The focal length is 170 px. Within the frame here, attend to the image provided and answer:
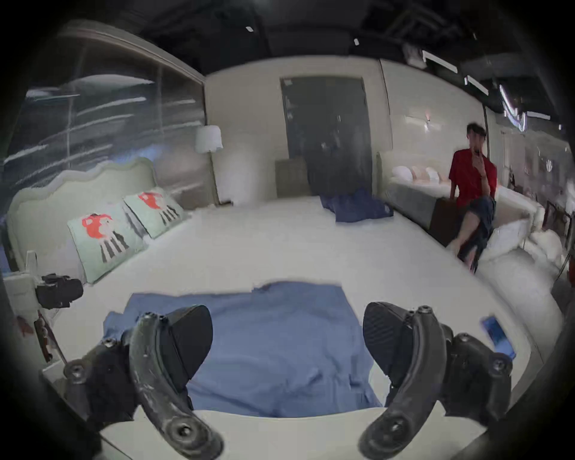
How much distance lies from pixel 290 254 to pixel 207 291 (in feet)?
0.942

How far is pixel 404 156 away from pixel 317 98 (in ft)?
5.816

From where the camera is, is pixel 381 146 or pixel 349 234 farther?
pixel 381 146

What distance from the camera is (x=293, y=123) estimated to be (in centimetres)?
244.7

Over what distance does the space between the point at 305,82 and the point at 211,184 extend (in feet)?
7.870

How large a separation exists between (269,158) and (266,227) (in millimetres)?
2209

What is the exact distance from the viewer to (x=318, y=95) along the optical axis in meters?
2.227

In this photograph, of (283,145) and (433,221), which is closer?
(433,221)

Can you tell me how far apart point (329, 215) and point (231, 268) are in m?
0.586

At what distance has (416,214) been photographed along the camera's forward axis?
1.671 m

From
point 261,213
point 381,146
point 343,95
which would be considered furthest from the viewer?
point 381,146

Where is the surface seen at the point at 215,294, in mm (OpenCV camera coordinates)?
(-189, 169, 404)

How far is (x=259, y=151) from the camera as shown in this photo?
263.0 cm

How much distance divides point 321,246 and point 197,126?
9.460 ft

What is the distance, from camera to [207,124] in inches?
96.26

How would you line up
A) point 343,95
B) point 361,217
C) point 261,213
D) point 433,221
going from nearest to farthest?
point 361,217 < point 261,213 < point 433,221 < point 343,95

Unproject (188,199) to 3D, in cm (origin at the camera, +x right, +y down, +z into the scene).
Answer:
(-134.9, -42.7, 205.3)

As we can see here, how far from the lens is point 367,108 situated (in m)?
2.241

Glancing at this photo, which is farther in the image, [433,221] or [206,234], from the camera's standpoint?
[433,221]

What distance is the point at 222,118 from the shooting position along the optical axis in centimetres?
241.4

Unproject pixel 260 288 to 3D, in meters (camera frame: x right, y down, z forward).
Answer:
(-0.067, 0.149, 0.415)

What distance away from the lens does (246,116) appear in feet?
7.896

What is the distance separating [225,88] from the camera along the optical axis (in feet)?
7.172
